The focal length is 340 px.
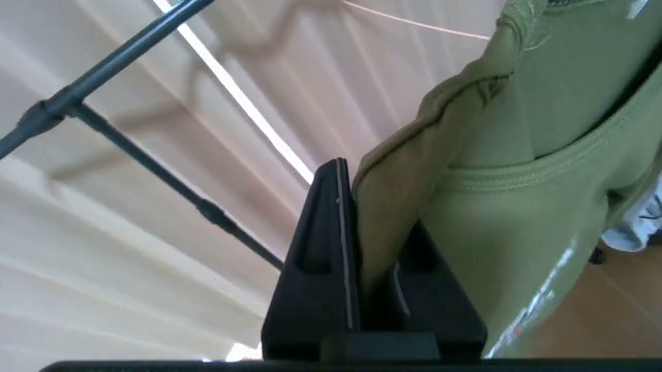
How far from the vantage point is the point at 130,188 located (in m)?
0.764

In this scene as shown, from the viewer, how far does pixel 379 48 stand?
754 millimetres

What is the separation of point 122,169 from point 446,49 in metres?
0.796

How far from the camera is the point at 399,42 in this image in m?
0.759

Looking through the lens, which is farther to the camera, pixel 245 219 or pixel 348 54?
pixel 245 219

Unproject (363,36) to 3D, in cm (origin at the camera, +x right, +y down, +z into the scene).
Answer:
(8.0, -31.8, 72.4)

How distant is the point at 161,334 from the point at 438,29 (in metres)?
1.252

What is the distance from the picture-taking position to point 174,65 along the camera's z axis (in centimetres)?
60.6

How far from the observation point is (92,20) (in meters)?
0.555

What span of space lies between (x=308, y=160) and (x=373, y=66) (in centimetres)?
26.9

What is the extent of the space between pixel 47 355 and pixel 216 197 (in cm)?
79.0

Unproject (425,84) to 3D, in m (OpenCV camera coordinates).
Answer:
(0.252, -0.256, 0.858)

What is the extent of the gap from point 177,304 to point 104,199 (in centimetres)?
48.7

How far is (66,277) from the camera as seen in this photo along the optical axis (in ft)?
2.806

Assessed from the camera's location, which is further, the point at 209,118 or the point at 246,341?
the point at 246,341

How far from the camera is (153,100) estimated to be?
66.9cm

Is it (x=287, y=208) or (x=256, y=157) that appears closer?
(x=256, y=157)

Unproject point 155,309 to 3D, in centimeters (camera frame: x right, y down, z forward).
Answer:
(-53.2, 39.0, 104.9)

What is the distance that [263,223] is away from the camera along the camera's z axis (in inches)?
37.88

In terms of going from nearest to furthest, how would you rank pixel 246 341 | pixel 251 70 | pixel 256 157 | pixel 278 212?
pixel 251 70 < pixel 256 157 < pixel 278 212 < pixel 246 341

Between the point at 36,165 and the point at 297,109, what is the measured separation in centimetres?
51.9

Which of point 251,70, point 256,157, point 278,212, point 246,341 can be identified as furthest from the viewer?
point 246,341

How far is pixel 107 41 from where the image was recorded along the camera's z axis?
584 mm
